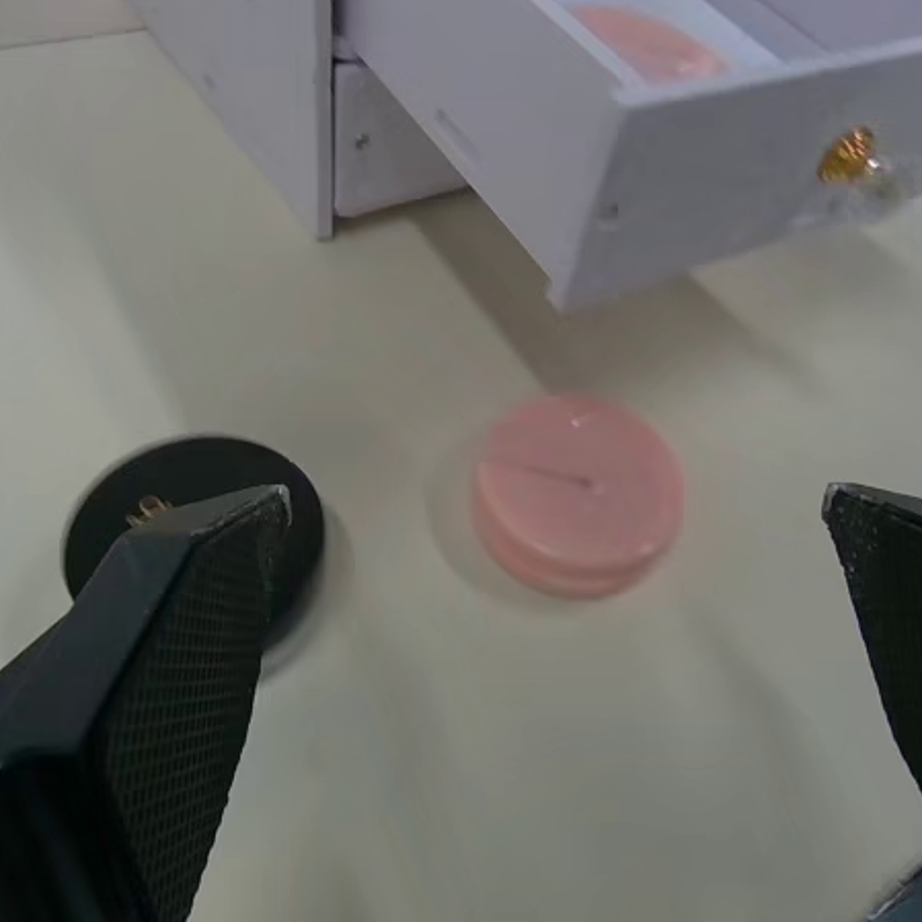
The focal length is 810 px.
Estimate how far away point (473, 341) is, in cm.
24.3
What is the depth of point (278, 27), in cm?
22.1
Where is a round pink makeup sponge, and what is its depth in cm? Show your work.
Pixel: (575, 481)
Opposite edges: (473, 497), (682, 497)
Size in the image = 682 - 473 = 209 px
True size ≈ 5.4 cm
Depth = focal length × true size / size in the image = 810 × 5.4 / 209 = 20.9 cm
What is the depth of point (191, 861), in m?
0.070
